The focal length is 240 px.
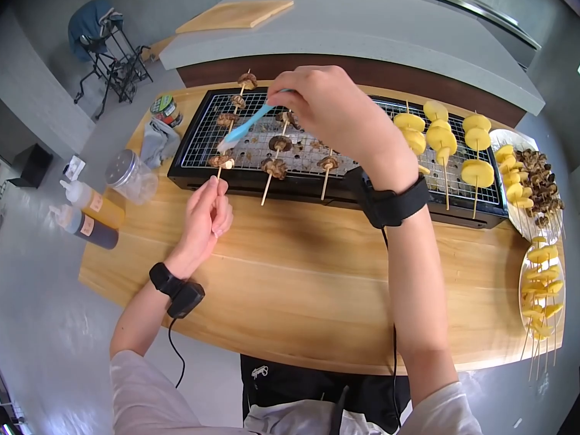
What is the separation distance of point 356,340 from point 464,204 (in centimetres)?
26.5

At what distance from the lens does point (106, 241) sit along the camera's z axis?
1.384ft

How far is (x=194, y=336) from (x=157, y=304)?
0.081 metres

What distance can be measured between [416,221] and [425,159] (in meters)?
0.268

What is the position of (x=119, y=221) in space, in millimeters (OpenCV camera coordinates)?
(-385, 5, 433)

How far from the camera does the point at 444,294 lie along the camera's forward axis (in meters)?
0.213

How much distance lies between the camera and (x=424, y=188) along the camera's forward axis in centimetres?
18.9

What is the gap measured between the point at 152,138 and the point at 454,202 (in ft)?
2.104

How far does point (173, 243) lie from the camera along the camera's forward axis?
39.8 cm

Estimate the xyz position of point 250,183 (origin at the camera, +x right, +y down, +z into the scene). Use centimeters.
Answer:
(-6.4, -5.5, 37.9)

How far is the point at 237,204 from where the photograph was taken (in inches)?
16.08

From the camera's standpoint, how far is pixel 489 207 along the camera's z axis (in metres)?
0.278

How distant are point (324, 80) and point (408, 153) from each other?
0.315ft

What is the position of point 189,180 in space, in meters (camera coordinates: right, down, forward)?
(-0.191, -0.071, 0.415)

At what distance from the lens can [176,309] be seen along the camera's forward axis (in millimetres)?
320

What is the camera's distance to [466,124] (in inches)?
12.43

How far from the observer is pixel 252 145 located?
1.454 feet
